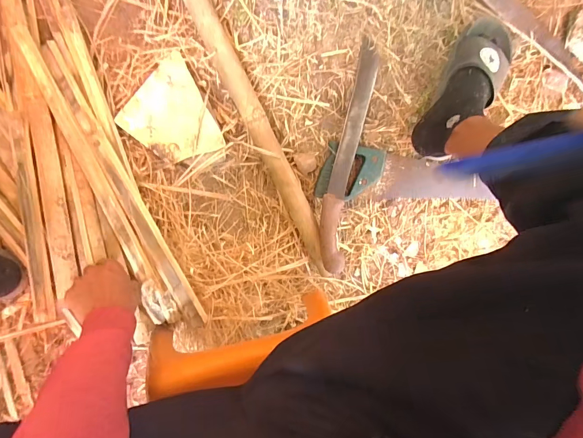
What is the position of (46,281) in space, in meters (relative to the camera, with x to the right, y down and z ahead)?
(-0.375, 0.096, 0.532)

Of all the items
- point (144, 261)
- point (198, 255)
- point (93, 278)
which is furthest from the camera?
point (198, 255)

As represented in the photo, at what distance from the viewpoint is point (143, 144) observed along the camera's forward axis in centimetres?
57.8

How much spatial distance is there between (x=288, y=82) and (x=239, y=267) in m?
0.334

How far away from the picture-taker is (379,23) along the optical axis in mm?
613

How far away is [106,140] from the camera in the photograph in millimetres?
552

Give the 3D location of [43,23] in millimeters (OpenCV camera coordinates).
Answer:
(-406, -320, 568)

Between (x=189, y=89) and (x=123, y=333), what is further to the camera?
(x=189, y=89)

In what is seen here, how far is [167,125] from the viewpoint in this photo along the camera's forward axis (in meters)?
0.574

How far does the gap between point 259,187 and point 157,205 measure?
0.590 ft

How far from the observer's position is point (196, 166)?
23.25 inches

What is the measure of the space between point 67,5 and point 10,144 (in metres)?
0.243

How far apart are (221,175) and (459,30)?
500mm

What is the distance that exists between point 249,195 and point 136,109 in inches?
9.25

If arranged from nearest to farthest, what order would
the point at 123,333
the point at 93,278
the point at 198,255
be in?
the point at 123,333
the point at 93,278
the point at 198,255

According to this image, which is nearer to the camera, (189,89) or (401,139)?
(189,89)

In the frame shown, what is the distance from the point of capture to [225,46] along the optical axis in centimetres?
56.6

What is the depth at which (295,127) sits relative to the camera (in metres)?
0.624

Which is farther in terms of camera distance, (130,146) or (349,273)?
(349,273)

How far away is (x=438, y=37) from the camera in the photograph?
627 mm

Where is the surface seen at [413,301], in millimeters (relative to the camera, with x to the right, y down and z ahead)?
(119, 80, 339)

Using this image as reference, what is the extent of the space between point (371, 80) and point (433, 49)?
0.131 meters

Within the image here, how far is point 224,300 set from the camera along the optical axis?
1.933 ft
